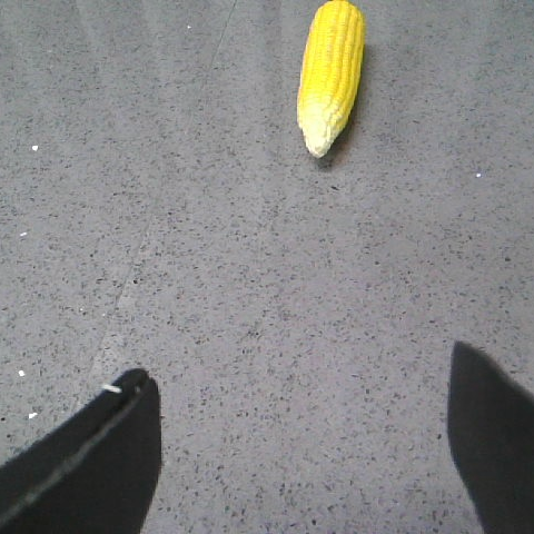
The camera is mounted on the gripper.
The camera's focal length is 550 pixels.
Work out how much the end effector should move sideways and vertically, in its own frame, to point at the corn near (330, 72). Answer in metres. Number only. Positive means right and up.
(0.020, 0.054)

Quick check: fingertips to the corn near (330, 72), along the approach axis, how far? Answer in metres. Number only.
0.338

